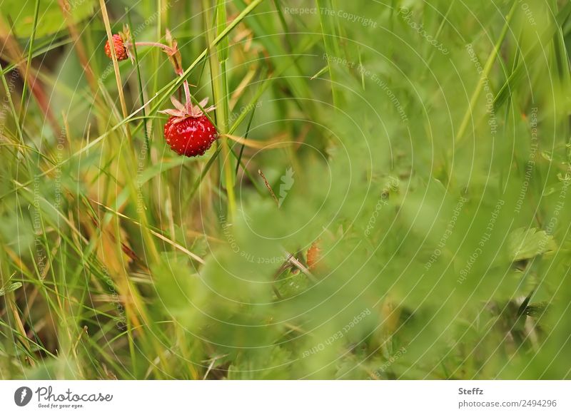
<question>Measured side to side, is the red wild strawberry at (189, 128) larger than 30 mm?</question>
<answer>No</answer>
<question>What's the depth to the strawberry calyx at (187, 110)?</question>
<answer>0.209 m</answer>
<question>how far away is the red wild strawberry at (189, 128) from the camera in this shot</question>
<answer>0.209 m</answer>
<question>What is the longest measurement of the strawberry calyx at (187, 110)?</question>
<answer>0.015 m</answer>
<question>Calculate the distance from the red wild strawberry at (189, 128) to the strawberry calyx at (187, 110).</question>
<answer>0.005 m</answer>
